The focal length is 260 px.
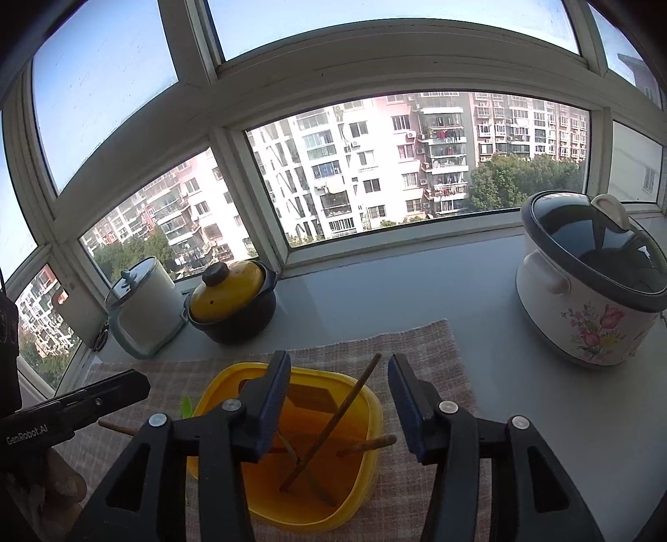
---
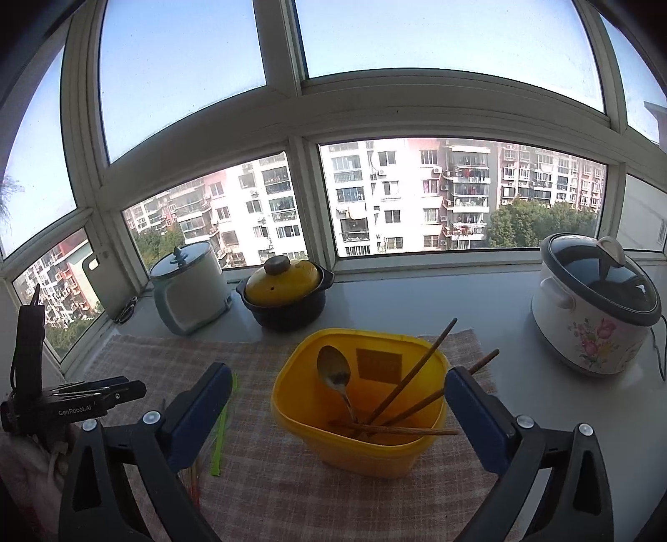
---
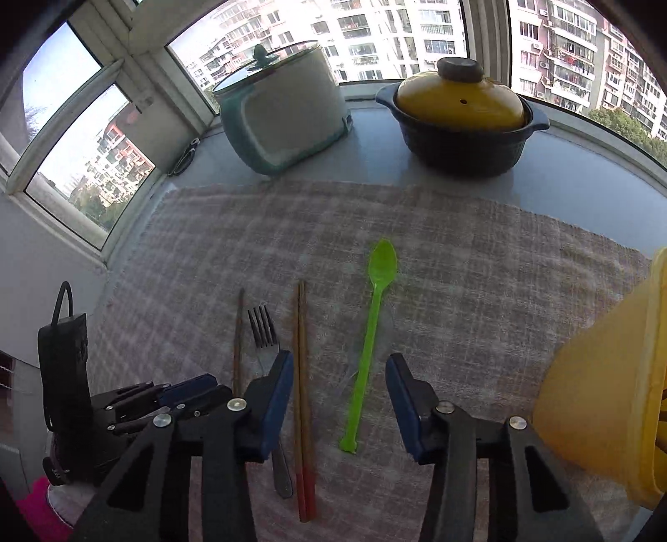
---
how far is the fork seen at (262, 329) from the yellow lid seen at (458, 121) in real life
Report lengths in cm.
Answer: Just about 27.0 cm.
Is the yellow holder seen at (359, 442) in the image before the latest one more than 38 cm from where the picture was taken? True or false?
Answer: false
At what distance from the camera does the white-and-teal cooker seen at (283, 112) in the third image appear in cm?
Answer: I'd say 25.5 cm.
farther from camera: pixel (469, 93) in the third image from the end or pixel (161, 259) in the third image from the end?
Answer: It's pixel (161, 259) in the third image from the end.
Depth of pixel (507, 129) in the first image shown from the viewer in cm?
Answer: I'd estimate 36.9 cm.
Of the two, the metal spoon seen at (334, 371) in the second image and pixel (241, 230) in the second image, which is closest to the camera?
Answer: The metal spoon seen at (334, 371) in the second image is closer.
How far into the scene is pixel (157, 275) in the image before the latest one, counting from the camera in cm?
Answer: 44.3 cm or so.
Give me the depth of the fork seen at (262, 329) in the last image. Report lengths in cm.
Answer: Estimated at 23.8 cm.
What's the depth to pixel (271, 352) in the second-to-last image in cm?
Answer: I'd say 43.4 cm.
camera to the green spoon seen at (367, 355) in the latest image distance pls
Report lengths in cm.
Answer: Close to 19.6 cm.
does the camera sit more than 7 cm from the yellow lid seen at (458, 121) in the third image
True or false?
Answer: true
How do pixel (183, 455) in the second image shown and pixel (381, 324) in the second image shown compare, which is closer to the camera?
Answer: Pixel (183, 455) in the second image shown is in front.
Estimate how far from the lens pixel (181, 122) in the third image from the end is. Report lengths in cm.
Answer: About 31.8 cm from the camera.
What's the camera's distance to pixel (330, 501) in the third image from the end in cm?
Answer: It's about 20.3 cm away.
